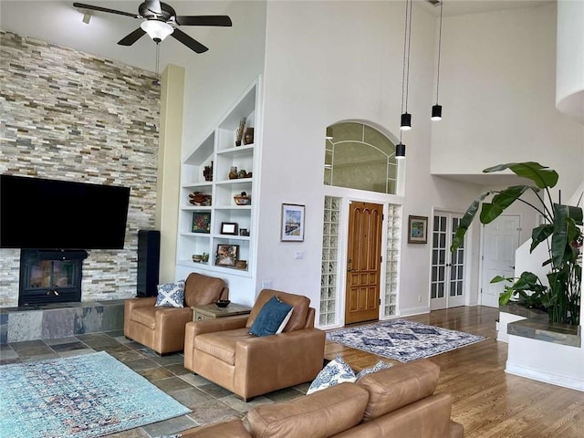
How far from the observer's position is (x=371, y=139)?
7461 mm

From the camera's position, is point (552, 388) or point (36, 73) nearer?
point (552, 388)

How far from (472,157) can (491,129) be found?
1.95 feet

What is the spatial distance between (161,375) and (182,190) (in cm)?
346

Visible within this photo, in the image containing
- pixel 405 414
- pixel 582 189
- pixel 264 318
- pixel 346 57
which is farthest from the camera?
pixel 346 57

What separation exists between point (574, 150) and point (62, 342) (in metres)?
8.18

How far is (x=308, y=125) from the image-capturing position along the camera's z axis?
247 inches

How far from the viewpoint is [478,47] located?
319 inches

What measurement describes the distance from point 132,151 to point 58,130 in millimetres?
1082

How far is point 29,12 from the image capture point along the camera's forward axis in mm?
5582

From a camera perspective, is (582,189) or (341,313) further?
(341,313)

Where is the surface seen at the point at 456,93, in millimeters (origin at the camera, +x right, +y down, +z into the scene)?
(3153, -2402, 8281)

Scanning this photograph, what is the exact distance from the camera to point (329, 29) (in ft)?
21.4

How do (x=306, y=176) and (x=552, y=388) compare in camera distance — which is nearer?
(x=552, y=388)

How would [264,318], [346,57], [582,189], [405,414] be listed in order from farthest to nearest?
[346,57], [582,189], [264,318], [405,414]

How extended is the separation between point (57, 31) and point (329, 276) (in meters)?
5.22

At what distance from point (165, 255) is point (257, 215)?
7.01 ft

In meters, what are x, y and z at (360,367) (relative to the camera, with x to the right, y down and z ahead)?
(0.78, 1.68, 4.90)

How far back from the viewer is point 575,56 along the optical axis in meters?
4.38

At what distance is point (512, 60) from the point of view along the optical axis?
7781 mm

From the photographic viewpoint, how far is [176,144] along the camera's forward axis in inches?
281

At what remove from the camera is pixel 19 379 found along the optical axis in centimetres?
411

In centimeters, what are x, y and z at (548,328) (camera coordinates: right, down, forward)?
(263, 113, 443)
